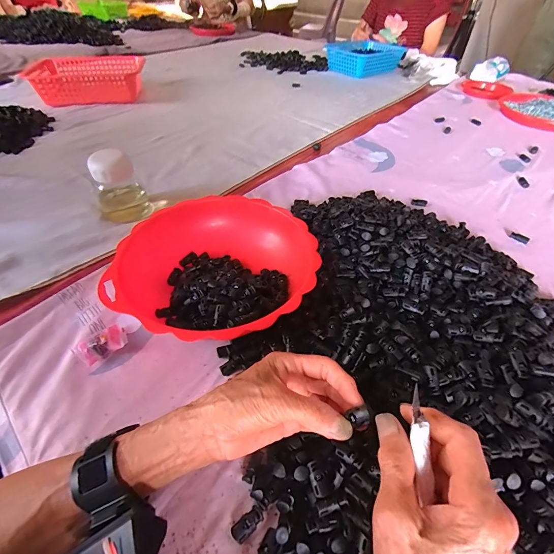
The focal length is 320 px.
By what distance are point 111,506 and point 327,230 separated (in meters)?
0.391

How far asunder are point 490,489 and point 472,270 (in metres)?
0.289

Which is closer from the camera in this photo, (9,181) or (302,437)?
(302,437)

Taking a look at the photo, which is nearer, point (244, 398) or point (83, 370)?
point (244, 398)

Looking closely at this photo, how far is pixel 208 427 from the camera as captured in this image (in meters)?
0.236

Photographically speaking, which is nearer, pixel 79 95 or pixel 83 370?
pixel 83 370

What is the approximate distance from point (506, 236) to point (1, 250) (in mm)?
801

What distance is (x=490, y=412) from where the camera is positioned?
27.8 centimetres

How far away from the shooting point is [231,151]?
0.738m

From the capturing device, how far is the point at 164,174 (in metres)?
0.659

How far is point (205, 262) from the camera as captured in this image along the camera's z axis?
46.0 centimetres

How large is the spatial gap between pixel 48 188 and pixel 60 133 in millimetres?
258

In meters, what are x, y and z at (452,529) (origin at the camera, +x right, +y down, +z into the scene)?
(0.091, 0.131, 0.168)

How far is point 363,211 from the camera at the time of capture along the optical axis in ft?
1.655

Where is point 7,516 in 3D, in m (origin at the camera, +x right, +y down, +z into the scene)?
(-0.200, 0.178, 0.241)

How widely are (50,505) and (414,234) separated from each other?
0.474m

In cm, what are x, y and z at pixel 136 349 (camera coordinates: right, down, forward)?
(-16.8, 8.8, 38.9)

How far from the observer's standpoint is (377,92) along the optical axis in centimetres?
109.5

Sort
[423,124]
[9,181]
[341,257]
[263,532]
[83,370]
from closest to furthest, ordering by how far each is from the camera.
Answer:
[263,532] < [83,370] < [341,257] < [9,181] < [423,124]

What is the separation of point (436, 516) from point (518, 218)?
0.583 meters

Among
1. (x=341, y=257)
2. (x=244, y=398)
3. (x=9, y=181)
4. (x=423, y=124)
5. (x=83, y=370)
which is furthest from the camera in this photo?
(x=423, y=124)

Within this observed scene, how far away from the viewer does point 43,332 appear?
40.1 centimetres

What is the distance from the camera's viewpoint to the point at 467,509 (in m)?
0.169
